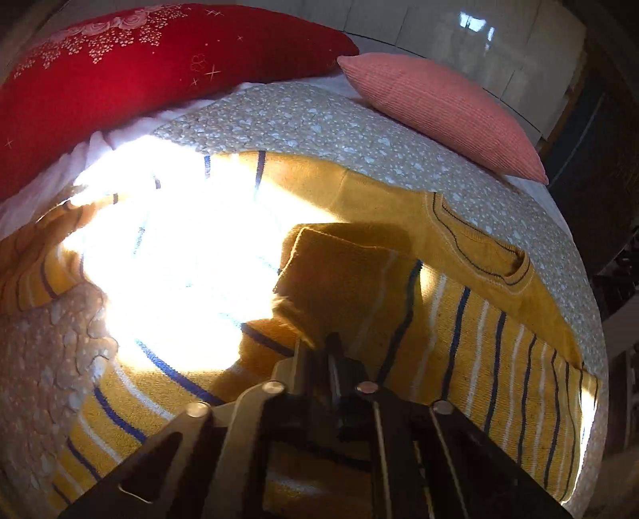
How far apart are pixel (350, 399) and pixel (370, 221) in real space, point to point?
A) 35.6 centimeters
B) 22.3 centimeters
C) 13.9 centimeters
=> C
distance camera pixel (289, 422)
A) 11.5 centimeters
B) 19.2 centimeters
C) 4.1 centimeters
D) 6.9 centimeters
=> D
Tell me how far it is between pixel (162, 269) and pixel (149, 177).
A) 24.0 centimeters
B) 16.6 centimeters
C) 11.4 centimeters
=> C
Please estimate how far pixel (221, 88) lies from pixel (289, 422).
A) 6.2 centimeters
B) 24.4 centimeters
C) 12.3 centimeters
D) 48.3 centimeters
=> D
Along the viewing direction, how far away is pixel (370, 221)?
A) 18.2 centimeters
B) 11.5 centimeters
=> A
